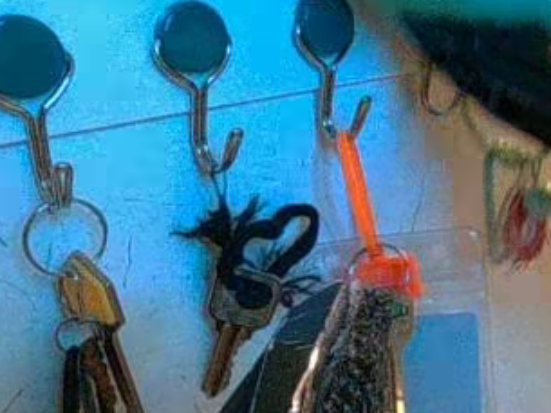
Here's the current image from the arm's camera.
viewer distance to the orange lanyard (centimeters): 22.5
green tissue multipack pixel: not found
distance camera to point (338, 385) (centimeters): 8.6
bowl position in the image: not in the image
